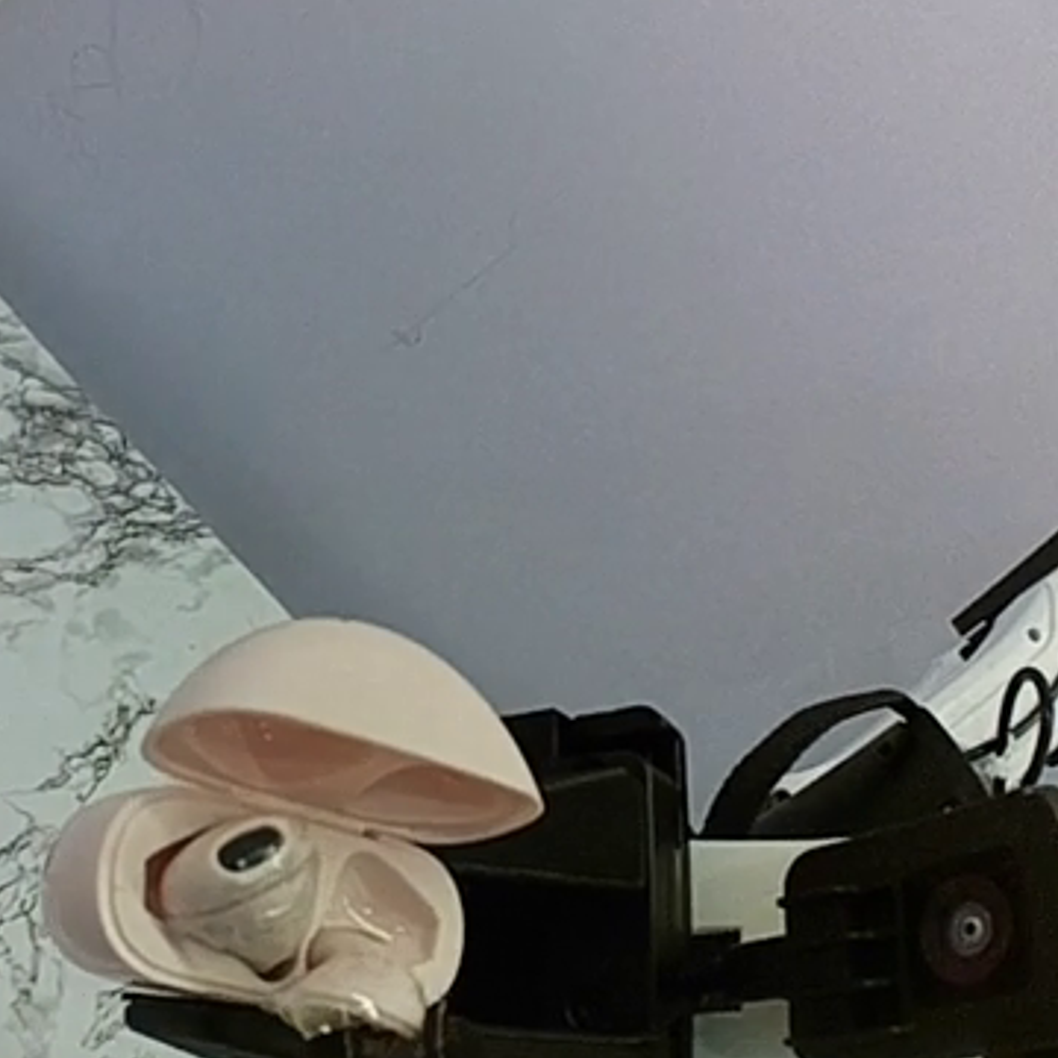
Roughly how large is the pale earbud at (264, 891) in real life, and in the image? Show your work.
Physical size ≈ 1.4 cm
Endpoints: (180, 853), (314, 915)
Size in the image = √((314 - 180)² + (915 - 853)²) = 148 px
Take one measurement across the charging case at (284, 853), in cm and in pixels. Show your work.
Physical size ≈ 4.2 cm
Endpoints: (211, 994), (399, 635)
Size in the image = √((399 - 211)² + (994 - 635)²) = 405 px
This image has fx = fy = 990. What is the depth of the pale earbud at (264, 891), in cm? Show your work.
Distance from the camera = focal length × physical size / size in the image = 990 × 1.4 / 148 = 9.4 cm
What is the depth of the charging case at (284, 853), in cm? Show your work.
Distance from the camera = focal length × physical size / size in the image = 990 × 4.2 / 405 = 10.3 cm
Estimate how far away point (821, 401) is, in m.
0.561
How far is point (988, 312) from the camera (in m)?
0.510
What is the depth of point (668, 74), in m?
0.535
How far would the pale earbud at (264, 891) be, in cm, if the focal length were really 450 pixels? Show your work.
Distance from the camera = focal length × physical size / size in the image = 450 × 1.4 / 148 = 4.3 cm
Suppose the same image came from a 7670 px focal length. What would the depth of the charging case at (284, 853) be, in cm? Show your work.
Distance from the camera = focal length × physical size / size in the image = 7670 × 4.2 / 405 = 79.5 cm
